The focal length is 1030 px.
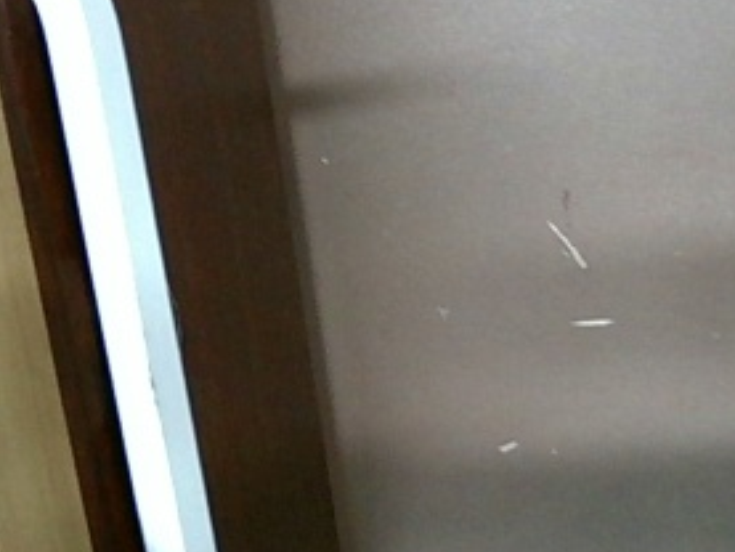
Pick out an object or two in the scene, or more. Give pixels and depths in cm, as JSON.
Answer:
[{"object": "handle", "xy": [118, 354], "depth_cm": 17.5}]

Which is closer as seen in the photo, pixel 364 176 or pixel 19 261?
pixel 19 261

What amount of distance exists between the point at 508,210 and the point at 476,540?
105 millimetres

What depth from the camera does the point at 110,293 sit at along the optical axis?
17.3cm

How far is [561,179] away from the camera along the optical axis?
0.971 ft

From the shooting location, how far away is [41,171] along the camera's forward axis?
197 mm

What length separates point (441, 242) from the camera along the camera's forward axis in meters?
0.310

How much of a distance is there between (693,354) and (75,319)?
17.8cm

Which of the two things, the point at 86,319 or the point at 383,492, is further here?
the point at 383,492

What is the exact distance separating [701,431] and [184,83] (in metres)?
0.176

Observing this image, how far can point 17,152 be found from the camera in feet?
0.625

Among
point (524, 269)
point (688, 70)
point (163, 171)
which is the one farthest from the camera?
point (524, 269)

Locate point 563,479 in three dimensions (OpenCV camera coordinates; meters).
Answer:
(0.058, 0.060, 0.317)

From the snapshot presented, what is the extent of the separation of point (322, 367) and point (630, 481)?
9.8cm

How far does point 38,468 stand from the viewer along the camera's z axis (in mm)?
189

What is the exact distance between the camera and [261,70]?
300 mm

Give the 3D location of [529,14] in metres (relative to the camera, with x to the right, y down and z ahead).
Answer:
(0.045, -0.073, 0.287)

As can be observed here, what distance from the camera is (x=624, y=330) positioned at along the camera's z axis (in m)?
0.302
